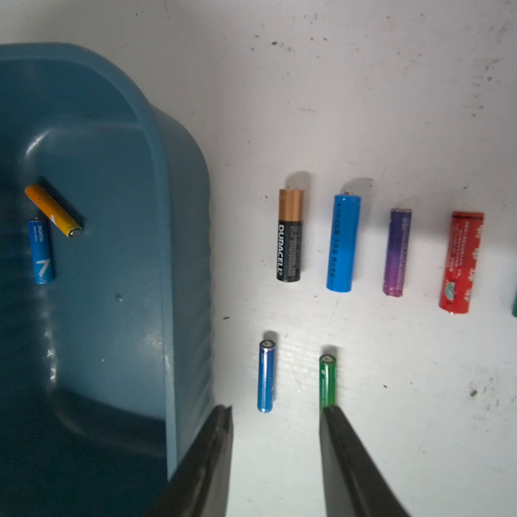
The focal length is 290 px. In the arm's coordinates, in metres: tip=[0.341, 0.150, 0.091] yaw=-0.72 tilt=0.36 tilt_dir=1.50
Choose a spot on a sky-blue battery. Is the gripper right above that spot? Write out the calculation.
Sky-blue battery: pixel (342, 243)
Spot straight below the gripper: (301, 320)
Gap right in the image ≈ 0.022 m
Gap up in the image ≈ 0.046 m
Image right, in the arm's axes = (cos(yaw), sin(yaw)) = (cos(-0.72), sin(-0.72)) = (0.752, -0.659)
Image up, in the arm's axes = (-sin(yaw), cos(yaw)) = (0.659, 0.752)
Move = gap right * image right + gap up * image up = 0.022 * (0.752, -0.659) + 0.046 * (0.659, 0.752) = (0.047, 0.020) m
Target = tip + move = (0.341, 0.150) + (0.047, 0.020) = (0.388, 0.170) m
Length of the move = sqrt(0.047^2 + 0.020^2) = 0.051 m
Lined up (within 0.02 m)? 0.051 >= 0.02, so no
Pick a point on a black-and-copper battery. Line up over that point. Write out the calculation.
Black-and-copper battery: pixel (290, 235)
Spot straight below the gripper: (301, 320)
Gap right in the image ≈ -0.005 m
Gap up in the image ≈ 0.050 m
Image right, in the arm's axes = (cos(yaw), sin(yaw)) = (cos(-0.72), sin(-0.72)) = (0.752, -0.659)
Image up, in the arm's axes = (-sin(yaw), cos(yaw)) = (0.659, 0.752)
Move = gap right * image right + gap up * image up = -0.005 * (0.752, -0.659) + 0.050 * (0.659, 0.752) = (0.029, 0.041) m
Target = tip + move = (0.341, 0.150) + (0.029, 0.041) = (0.370, 0.191) m
Length of the move = sqrt(0.029^2 + 0.041^2) = 0.050 m
Already lined up (within 0.02 m)? 0.050 >= 0.02, so no
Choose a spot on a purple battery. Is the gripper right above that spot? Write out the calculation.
Purple battery: pixel (398, 251)
Spot straight below the gripper: (301, 320)
Gap right in the image ≈ 0.050 m
Gap up in the image ≈ 0.043 m
Image right, in the arm's axes = (cos(yaw), sin(yaw)) = (cos(-0.72), sin(-0.72)) = (0.752, -0.659)
Image up, in the arm's axes = (-sin(yaw), cos(yaw)) = (0.659, 0.752)
Move = gap right * image right + gap up * image up = 0.050 * (0.752, -0.659) + 0.043 * (0.659, 0.752) = (0.066, -0.001) m
Target = tip + move = (0.341, 0.150) + (0.066, -0.001) = (0.407, 0.149) m
Length of the move = sqrt(0.066^2 + (-0.001)^2) = 0.066 m
Lined up (within 0.02 m)? 0.066 >= 0.02, so no
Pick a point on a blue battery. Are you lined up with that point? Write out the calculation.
Blue battery: pixel (42, 251)
Spot straight below the gripper: (301, 320)
Gap right in the image ≈ -0.180 m
Gap up in the image ≈ 0.034 m
Image right, in the arm's axes = (cos(yaw), sin(yaw)) = (cos(-0.72), sin(-0.72)) = (0.752, -0.659)
Image up, in the arm's axes = (-sin(yaw), cos(yaw)) = (0.659, 0.752)
Move = gap right * image right + gap up * image up = -0.180 * (0.752, -0.659) + 0.034 * (0.659, 0.752) = (-0.113, 0.144) m
Target = tip + move = (0.341, 0.150) + (-0.113, 0.144) = (0.228, 0.294) m
Length of the move = sqrt((-0.113)^2 + 0.144^2) = 0.183 m
Lined up (within 0.02 m)? 0.183 >= 0.02, so no
